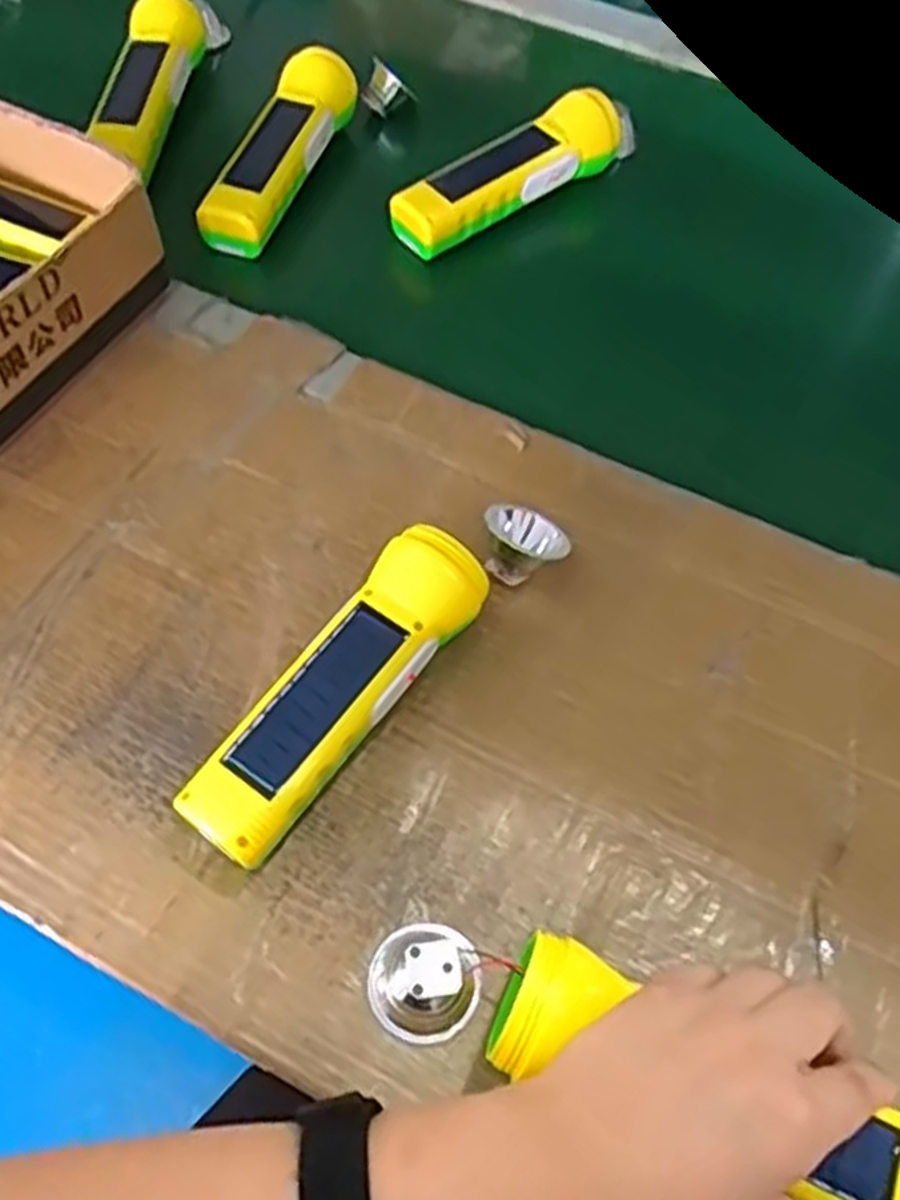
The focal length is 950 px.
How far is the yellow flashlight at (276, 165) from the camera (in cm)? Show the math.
Endpoints: (337, 53), (217, 251)
True span ≈ 15.2 cm
Span in the image = √((337 − 217)² + (251 − 53)²) = 232 px
Depth = focal length × true span ÷ span in the image = 950 × 15.2 ÷ 232 = 62.2 cm
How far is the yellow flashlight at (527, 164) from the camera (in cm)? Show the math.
Endpoints: (399, 242), (627, 109)
True span ≈ 17.3 cm
Span in the image = √((627 − 399)² + (242 − 109)²) = 264 px
Depth = focal length × true span ÷ span in the image = 950 × 17.3 ÷ 264 = 62.3 cm
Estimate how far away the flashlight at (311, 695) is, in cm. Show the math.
Endpoints: (462, 544), (211, 843)
True span ≈ 17.1 cm
Span in the image = √((462 − 211)² + (843 − 544)²) = 390 px
Depth = focal length × true span ÷ span in the image = 950 × 17.1 ÷ 390 = 41.7 cm
